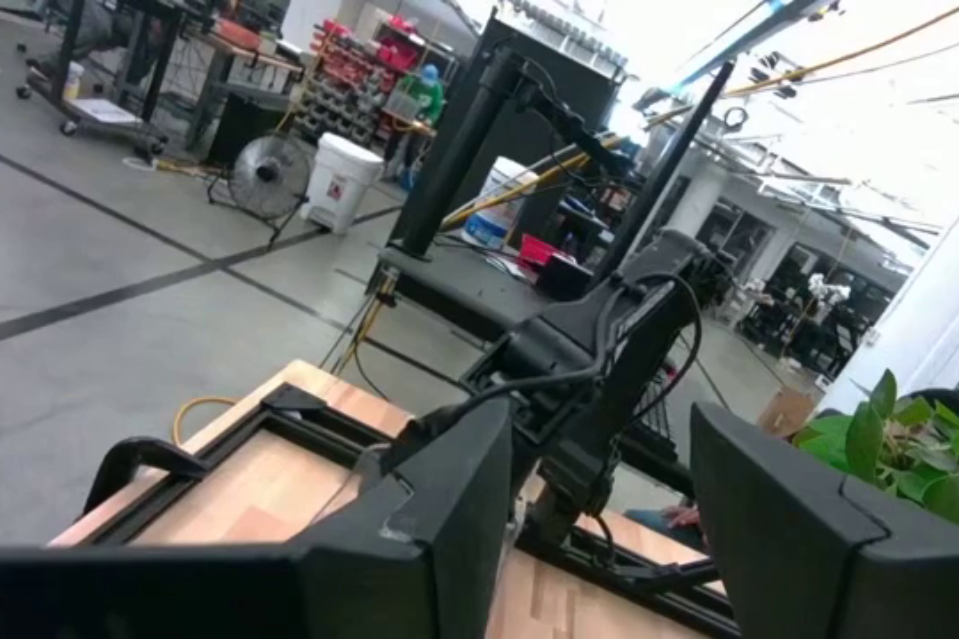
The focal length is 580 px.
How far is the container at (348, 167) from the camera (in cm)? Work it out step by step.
True size ≈ 55.8 cm
Opposite edges: (318, 220), (356, 144)
Apparent size = sqrt((356 - 318)^2 + (220 - 144)^2) = 85 px
Depth = focal length * true size / apparent size = 580 * 55.8 / 85 = 380.8 cm
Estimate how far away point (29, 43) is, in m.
3.718
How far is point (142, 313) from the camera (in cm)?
220.6
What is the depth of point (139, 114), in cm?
364.0
